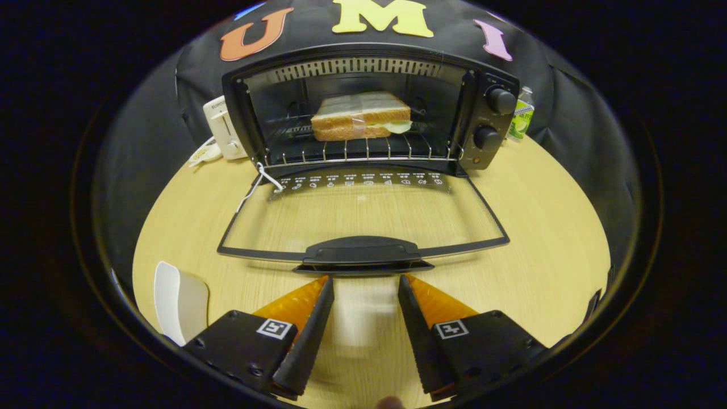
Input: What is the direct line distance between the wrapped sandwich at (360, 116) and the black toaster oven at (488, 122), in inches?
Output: 6.0 in
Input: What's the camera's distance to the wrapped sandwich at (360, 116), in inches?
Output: 6.9 in
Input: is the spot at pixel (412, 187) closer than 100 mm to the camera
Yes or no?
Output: no
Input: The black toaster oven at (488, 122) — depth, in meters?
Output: 0.159 m
